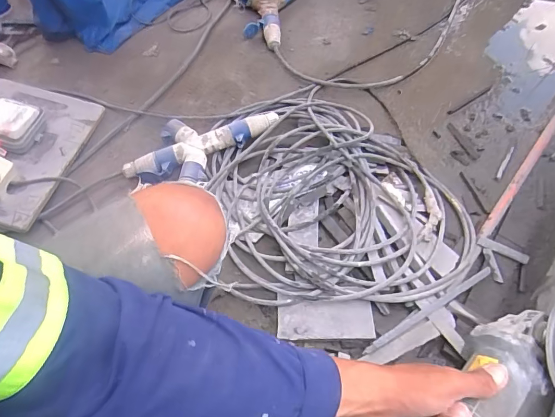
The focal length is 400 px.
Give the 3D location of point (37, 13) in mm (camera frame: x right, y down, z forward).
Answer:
(-727, -592, 1113)

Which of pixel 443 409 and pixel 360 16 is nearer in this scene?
pixel 443 409

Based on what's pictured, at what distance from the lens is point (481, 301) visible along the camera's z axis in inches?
29.51

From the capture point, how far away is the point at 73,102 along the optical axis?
3.306ft

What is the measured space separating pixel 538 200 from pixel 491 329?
516mm

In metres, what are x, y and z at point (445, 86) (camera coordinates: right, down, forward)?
(0.441, -0.324, 1.076)

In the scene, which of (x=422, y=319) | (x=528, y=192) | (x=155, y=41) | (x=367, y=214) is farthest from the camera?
(x=155, y=41)

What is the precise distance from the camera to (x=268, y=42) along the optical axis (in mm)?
1132

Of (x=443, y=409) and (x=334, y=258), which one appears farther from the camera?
(x=334, y=258)

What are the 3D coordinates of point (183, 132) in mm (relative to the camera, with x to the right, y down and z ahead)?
(-224, -182, 922)

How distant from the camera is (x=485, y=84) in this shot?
3.517ft

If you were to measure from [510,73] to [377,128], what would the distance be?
1.446 ft

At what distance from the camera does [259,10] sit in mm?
1233

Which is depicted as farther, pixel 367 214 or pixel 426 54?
pixel 426 54

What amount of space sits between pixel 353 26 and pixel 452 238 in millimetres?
737

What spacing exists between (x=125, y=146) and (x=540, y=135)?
3.271 ft

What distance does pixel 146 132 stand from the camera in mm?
984

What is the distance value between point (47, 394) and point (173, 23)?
1.257 m

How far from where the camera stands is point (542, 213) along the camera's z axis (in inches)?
34.11

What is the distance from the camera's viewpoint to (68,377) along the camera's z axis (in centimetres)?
26.3

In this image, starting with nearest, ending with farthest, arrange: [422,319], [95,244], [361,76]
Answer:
[95,244] < [422,319] < [361,76]

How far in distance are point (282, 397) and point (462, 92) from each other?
3.166 feet

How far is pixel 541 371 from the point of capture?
45.6 cm
